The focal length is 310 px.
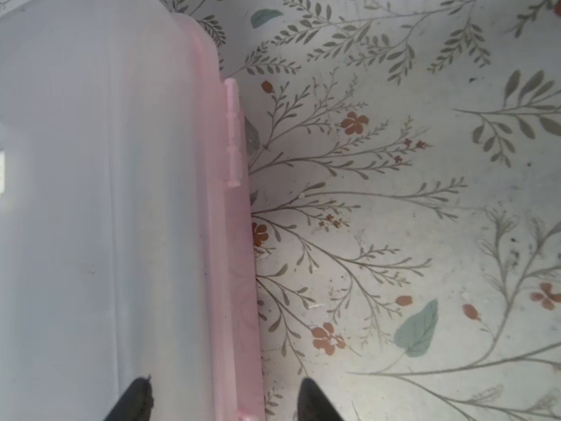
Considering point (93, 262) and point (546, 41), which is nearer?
point (93, 262)

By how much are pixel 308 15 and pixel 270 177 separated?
10.4 cm

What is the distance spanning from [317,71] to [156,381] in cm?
19.3

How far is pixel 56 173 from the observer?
0.101 metres

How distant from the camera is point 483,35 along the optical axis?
0.196 meters

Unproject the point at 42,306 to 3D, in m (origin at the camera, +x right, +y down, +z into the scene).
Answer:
(-0.087, 0.033, 0.099)

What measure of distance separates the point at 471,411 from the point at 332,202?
0.414 ft

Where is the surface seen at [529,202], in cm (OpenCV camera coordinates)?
(12.4, -0.3, 18.5)

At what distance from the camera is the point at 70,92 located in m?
0.102

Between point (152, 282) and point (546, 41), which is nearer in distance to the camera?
point (152, 282)

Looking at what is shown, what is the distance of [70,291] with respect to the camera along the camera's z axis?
97 millimetres

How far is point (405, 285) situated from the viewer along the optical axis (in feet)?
0.636

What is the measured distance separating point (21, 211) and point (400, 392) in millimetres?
210

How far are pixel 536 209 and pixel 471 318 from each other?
6.1cm

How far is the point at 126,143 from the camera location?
9.9 centimetres

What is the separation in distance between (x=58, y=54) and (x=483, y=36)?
0.214 m

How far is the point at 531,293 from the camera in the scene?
0.182 m

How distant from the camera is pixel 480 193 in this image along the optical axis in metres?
0.190

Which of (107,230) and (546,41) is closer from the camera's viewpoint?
(107,230)

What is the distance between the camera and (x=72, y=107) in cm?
10.1

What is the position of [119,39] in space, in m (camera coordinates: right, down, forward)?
(-0.056, -0.056, 0.102)
